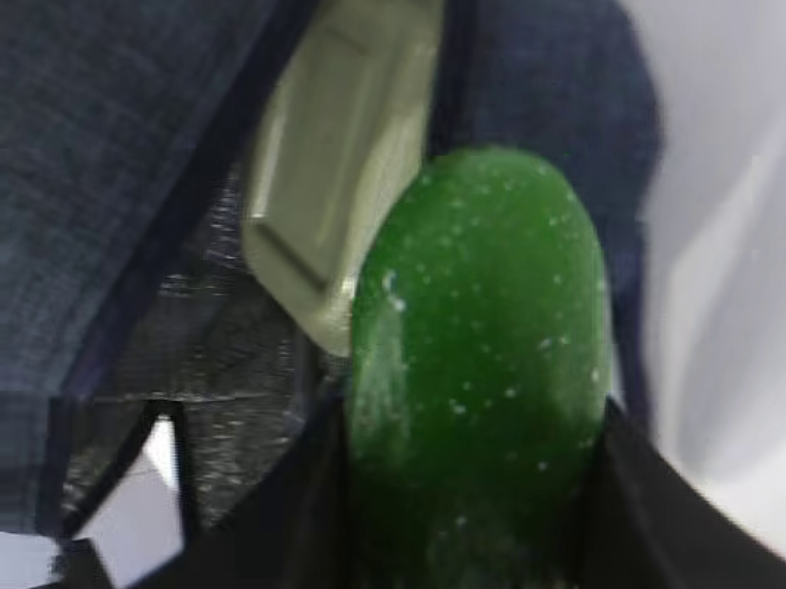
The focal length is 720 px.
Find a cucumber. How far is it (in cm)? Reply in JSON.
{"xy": [481, 375], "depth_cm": 8.6}
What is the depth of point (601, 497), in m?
0.094
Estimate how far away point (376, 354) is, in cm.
9.0
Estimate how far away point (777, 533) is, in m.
0.215
